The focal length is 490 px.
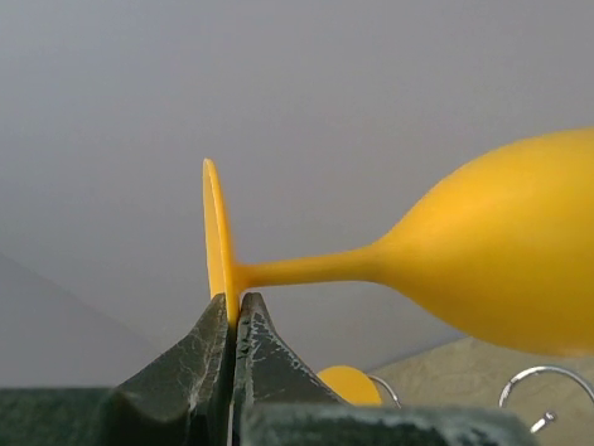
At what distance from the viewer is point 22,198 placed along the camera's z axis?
0.479m

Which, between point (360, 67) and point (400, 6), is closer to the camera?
point (400, 6)

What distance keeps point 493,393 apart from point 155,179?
18.29 inches

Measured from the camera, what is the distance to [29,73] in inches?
15.68

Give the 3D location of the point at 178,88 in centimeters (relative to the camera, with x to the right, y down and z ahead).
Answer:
(-10.3, -11.6, 41.8)

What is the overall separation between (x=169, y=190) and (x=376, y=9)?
25.6cm

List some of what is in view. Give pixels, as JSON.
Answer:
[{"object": "orange wine glass", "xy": [539, 250]}]

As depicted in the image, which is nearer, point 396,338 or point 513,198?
point 513,198

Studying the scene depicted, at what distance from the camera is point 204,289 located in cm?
59.3

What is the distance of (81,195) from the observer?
48.5cm

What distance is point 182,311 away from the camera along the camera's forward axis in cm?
62.1

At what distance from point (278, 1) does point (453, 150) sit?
217mm

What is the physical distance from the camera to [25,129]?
431 millimetres

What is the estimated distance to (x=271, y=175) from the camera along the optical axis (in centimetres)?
48.6

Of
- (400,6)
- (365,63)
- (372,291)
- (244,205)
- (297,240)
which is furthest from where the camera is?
(372,291)

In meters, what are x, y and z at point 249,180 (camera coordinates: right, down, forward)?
(-0.048, -0.042, 0.488)

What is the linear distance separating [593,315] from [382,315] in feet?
1.640

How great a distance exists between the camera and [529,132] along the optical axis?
0.466 metres
